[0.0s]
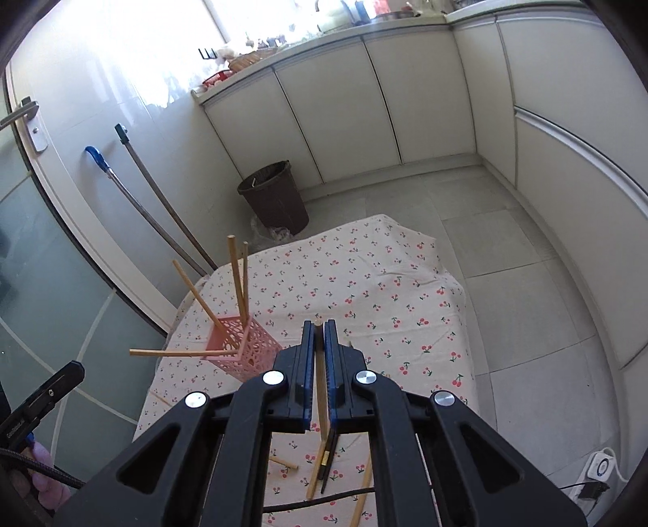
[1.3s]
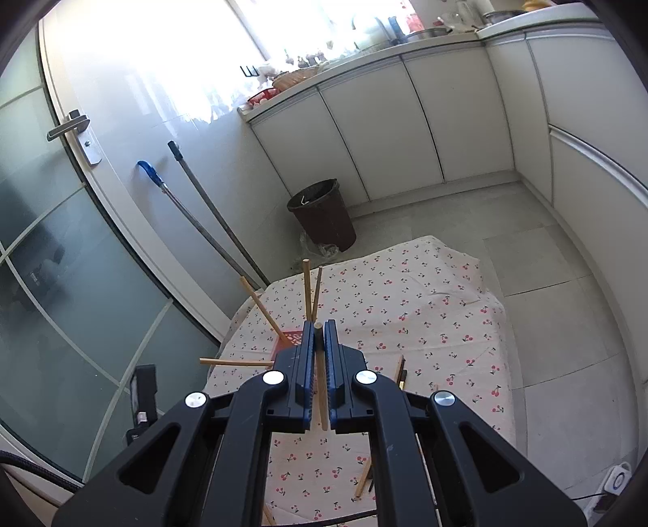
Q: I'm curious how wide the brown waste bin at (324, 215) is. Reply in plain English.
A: Side to side, the width of the brown waste bin at (324, 215) is about 22.1 cm.
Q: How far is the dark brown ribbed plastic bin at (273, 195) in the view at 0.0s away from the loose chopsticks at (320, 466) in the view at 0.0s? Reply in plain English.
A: The distance separating the dark brown ribbed plastic bin at (273, 195) in the view at 0.0s and the loose chopsticks at (320, 466) in the view at 0.0s is roughly 95.0 cm.
